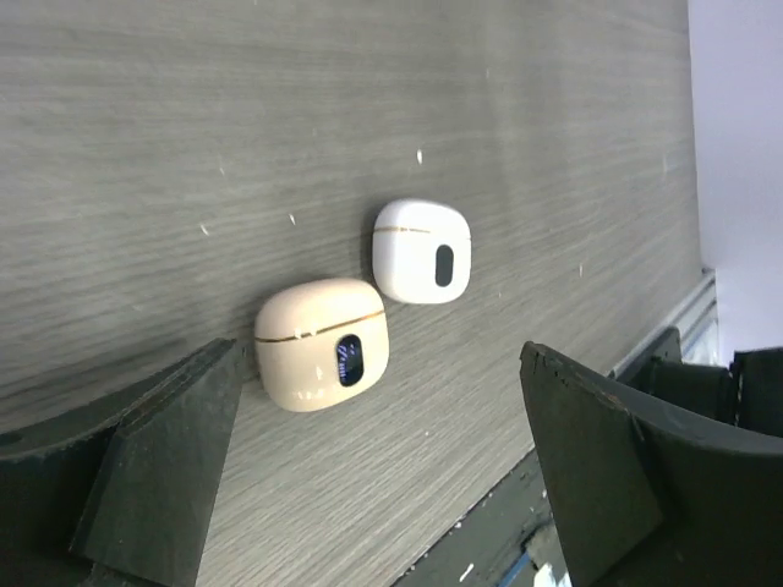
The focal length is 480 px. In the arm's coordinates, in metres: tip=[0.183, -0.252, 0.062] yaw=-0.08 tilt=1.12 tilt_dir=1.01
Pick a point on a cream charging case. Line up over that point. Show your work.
Cream charging case: pixel (322, 336)
Where the gripper would land: (339, 351)
Gap right in the picture ~ -0.006 m
Gap up in the picture ~ 0.005 m
Picture right, in the arm's axes = (cos(yaw), sin(yaw)) = (cos(-0.08), sin(-0.08)) = (0.997, -0.080)
Picture up, in the arm's axes = (-sin(yaw), cos(yaw)) = (0.080, 0.997)
Move = gap right * picture right + gap up * picture up = -0.006 * (0.997, -0.080) + 0.005 * (0.080, 0.997) = (-0.006, 0.005) m
Goal = tip + move = (0.183, -0.252) + (-0.006, 0.005) = (0.177, -0.247) m
Distance to move = sqrt((-0.006)**2 + 0.005**2) = 0.008 m
Lined up before moving (within 0.02 m)? 0.008 < 0.02, so yes
